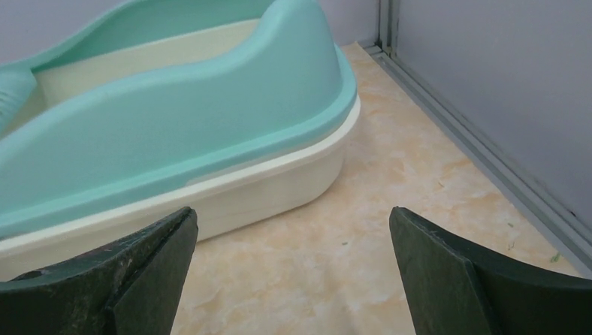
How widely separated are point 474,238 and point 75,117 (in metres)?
0.325

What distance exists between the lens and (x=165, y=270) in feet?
0.374

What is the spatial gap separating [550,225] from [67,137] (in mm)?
396

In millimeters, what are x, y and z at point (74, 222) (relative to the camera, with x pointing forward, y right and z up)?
(238, -161, -40)

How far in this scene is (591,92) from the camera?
27.5cm

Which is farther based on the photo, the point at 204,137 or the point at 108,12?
the point at 108,12

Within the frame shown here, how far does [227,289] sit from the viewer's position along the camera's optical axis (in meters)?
0.283

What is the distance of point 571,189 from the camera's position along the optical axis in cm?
31.7

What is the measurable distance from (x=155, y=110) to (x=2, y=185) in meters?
0.117

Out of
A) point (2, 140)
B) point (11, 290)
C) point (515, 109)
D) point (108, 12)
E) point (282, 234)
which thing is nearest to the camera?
point (11, 290)

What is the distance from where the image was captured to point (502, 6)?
341 mm

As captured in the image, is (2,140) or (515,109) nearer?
(2,140)

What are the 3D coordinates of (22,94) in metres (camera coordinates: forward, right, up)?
(0.425, -0.353, 0.095)

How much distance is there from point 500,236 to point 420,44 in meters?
0.353

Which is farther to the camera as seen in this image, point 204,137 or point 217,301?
point 217,301

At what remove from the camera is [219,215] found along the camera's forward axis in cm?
28.8

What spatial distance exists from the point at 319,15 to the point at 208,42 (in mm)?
277

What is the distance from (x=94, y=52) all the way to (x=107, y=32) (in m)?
0.037

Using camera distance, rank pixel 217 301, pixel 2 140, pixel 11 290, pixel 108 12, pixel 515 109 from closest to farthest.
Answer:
pixel 11 290, pixel 2 140, pixel 217 301, pixel 515 109, pixel 108 12

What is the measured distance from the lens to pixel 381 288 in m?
0.263

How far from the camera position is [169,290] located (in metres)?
0.117

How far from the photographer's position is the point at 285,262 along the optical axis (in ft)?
0.963

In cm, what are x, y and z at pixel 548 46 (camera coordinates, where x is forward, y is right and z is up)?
(30.3, 24.2, 11.7)
